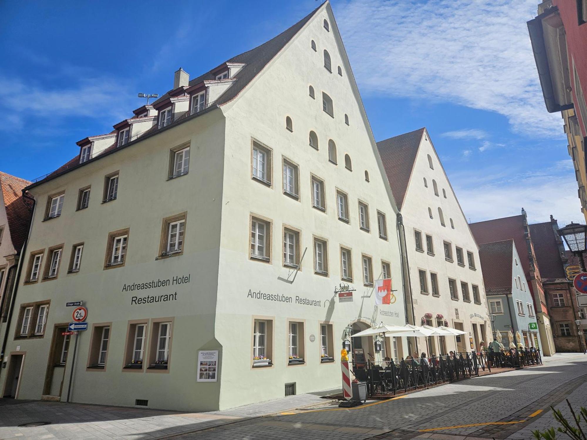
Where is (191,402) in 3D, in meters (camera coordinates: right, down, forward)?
(-2.88, 5.13, 11.90)

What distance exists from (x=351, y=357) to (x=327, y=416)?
7931 millimetres

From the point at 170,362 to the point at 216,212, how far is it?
474cm

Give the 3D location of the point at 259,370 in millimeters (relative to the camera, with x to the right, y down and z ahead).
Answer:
(-1068, 4669, 13102)

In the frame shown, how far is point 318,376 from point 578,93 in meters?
11.9

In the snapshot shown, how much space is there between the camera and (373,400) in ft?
42.5

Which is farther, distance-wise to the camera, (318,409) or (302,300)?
(302,300)

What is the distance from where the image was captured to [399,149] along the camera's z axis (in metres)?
31.8

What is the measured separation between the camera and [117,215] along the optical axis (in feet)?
54.4

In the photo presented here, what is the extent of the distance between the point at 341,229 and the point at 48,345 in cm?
1297

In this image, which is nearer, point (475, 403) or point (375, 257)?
point (475, 403)

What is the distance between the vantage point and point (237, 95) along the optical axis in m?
15.0

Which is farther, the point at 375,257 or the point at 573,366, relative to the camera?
the point at 573,366

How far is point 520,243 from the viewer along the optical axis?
50.3m

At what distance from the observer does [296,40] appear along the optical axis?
19266 millimetres

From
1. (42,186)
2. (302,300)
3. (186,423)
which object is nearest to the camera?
(186,423)

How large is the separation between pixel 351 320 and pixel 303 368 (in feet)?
13.7

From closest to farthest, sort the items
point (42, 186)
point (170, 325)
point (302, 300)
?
point (170, 325), point (302, 300), point (42, 186)

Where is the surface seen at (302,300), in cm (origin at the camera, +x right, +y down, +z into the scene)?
(32, 299, 1563)

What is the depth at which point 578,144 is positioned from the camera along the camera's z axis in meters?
17.0

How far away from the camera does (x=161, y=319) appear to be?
44.0ft

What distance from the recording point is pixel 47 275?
60.8 ft

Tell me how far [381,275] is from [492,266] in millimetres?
22027
